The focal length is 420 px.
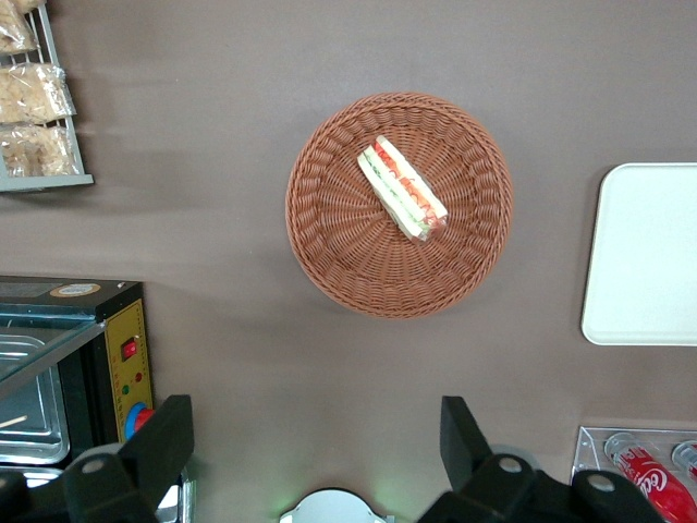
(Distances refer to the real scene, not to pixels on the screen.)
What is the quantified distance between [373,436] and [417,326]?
0.675 feet

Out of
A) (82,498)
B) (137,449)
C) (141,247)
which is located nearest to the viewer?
(82,498)

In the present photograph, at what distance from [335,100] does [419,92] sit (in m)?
0.112

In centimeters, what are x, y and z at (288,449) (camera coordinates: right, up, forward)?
(-10.6, -30.6, 70.6)

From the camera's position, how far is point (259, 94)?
569mm

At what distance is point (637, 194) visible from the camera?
1.886 ft

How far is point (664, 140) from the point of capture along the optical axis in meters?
0.558

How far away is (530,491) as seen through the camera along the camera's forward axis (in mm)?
97

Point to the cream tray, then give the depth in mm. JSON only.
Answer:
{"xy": [644, 255], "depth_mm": 596}

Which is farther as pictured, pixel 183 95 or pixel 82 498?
pixel 183 95

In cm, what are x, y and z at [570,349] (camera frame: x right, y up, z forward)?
(33.2, -12.5, 63.9)

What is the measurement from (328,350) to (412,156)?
31.5cm

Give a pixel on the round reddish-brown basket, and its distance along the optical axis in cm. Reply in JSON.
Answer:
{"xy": [328, 240], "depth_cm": 60.2}

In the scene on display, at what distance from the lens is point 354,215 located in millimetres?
593

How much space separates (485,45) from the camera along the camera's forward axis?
54.1cm

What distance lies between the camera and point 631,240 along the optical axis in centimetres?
59.1

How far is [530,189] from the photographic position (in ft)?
1.912

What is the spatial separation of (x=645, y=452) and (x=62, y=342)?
81.9cm

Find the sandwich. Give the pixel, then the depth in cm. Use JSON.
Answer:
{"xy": [402, 187], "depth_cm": 49.5}

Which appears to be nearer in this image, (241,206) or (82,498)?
(82,498)
